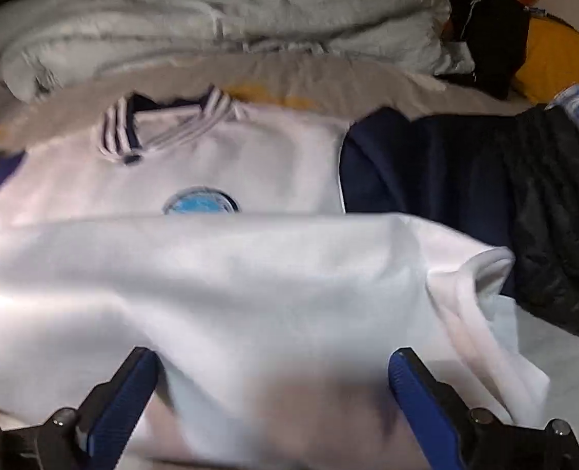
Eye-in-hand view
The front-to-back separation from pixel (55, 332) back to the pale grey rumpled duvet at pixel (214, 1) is 370 millimetres.
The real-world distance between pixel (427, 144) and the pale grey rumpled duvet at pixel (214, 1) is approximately 509 millimetres.
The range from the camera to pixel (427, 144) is 272 millimetres.
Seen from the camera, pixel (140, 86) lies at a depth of 455 millimetres.
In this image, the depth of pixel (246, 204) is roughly 230 millimetres.
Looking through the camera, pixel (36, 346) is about 107 millimetres away.
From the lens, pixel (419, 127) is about 289 millimetres away.
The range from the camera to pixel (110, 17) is 435 millimetres.
